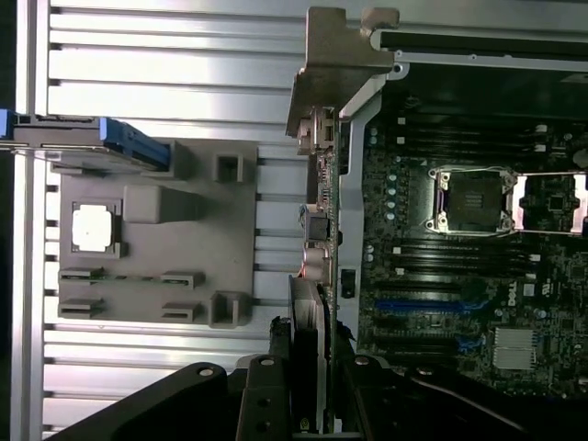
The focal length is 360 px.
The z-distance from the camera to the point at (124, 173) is 15.5 inches.
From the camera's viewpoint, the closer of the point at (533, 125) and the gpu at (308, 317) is the gpu at (308, 317).
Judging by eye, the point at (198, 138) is 16.0 inches from the camera.
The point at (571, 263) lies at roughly 15.4 inches from the camera.
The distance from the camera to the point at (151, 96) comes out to 16.0 inches.
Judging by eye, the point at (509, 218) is 15.2 inches from the camera.
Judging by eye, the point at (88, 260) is 15.8 inches from the camera.
